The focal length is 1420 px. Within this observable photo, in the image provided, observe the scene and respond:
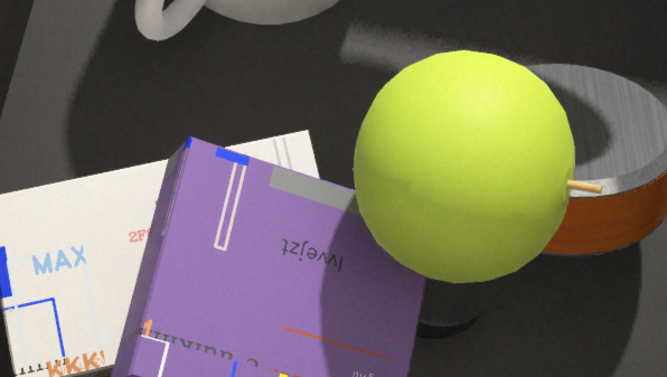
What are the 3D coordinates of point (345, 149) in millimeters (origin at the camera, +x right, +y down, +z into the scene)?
(5, -16, 573)

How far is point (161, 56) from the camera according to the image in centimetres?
58.1

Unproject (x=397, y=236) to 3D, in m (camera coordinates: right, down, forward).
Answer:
(0.019, 0.014, 0.411)

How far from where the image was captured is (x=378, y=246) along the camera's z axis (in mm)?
450

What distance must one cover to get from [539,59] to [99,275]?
21.6 cm

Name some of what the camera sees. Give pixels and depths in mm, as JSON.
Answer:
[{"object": "box", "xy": [268, 302], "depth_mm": 432}]

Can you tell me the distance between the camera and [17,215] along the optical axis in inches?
18.75

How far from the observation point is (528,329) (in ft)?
1.826

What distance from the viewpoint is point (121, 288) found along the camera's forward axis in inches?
18.54

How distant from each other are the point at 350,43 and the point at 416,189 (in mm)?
196

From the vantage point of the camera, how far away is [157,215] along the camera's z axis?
1.472 feet

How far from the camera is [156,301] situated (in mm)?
420

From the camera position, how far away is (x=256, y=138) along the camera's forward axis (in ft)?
1.880
